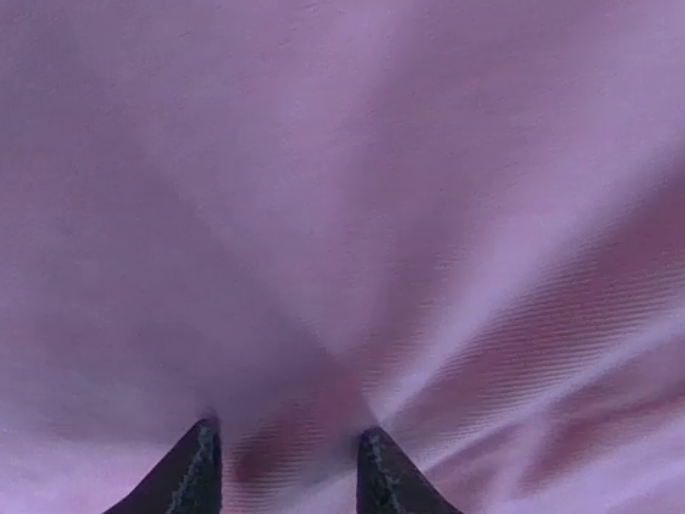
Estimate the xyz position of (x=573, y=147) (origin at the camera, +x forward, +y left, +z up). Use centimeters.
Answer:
(12.3, -2.9, 1.4)

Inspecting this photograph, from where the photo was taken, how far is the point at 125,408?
14.8 centimetres

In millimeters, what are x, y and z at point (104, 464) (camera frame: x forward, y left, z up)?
(157, 41, -36)

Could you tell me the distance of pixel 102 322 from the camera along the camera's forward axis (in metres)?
0.14

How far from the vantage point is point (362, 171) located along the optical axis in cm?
12.3

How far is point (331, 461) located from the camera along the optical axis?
0.16m

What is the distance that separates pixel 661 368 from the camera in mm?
150

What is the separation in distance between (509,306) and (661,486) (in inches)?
2.19

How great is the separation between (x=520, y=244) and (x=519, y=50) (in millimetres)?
29

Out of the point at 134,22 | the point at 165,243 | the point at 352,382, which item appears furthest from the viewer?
the point at 352,382

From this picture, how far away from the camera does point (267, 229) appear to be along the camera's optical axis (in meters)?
0.13

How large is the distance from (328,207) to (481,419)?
0.05m

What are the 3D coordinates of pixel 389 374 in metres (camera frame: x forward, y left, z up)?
(0.147, -0.007, -0.019)

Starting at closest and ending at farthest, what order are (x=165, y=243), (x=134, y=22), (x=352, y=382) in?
(x=134, y=22) → (x=165, y=243) → (x=352, y=382)

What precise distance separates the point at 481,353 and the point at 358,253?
28 millimetres

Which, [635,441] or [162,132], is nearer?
[162,132]

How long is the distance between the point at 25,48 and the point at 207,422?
0.07 meters

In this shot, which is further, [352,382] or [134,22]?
[352,382]

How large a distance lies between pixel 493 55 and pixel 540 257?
0.108 ft

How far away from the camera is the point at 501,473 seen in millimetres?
165

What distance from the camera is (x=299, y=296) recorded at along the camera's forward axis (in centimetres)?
13.6

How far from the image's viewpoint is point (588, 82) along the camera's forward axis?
0.386 feet

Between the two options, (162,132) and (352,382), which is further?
(352,382)
